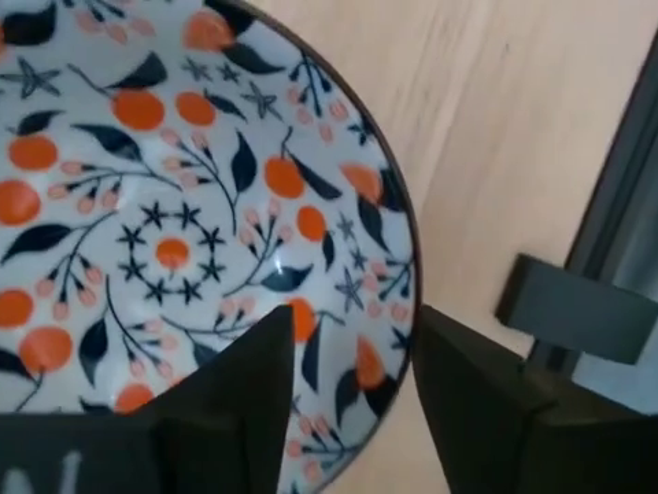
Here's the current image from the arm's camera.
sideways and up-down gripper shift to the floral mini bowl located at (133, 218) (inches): 2.3 left, 0.9 up
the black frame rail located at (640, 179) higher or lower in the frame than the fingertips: higher
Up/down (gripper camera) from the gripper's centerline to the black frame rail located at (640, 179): up
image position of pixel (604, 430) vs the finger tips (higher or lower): lower
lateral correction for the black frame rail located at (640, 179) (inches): 4.2 right
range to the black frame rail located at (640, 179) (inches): 6.3
